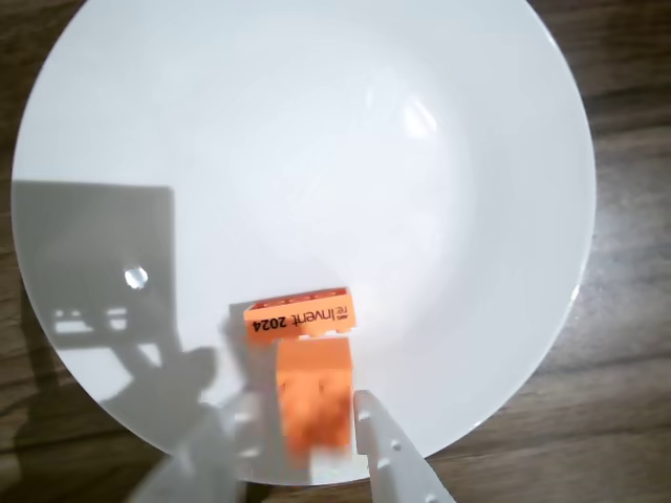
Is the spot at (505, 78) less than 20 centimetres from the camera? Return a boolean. true
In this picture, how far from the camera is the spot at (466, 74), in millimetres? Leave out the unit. 127
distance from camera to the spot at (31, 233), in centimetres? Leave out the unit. 12.1
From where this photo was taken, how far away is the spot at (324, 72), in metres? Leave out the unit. 0.135
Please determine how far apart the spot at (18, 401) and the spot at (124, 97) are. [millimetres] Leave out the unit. 123
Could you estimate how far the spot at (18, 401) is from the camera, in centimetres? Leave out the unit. 14.2
